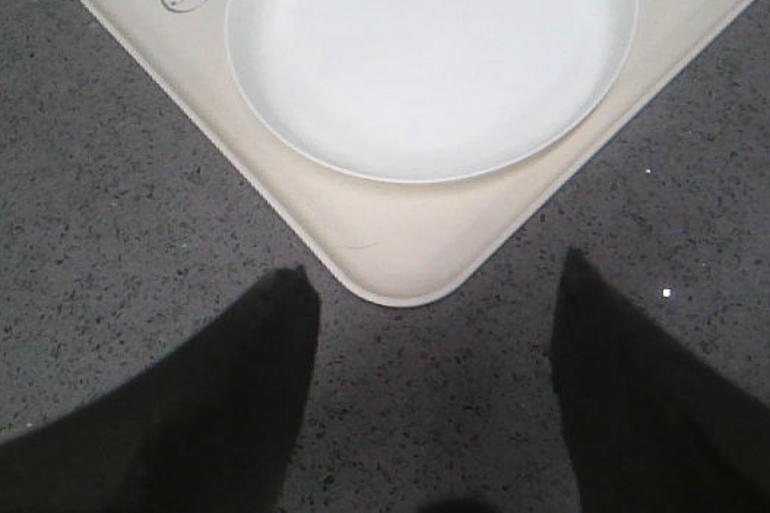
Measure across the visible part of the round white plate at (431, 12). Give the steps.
True size ≈ 18.4 cm
Edge pixels: (227, 15), (634, 15)
Size in the image = 634 − 227 = 407 px
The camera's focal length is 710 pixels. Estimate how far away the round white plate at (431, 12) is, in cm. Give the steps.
Distance = focal length × true size ÷ size in the image = 710 × 18.4 ÷ 407 = 32.1 cm
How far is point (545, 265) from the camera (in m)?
0.282
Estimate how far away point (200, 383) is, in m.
0.080
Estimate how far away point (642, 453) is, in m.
0.085
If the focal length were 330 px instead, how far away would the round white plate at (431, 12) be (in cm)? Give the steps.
Distance = focal length × true size ÷ size in the image = 330 × 18.4 ÷ 407 = 14.9 cm
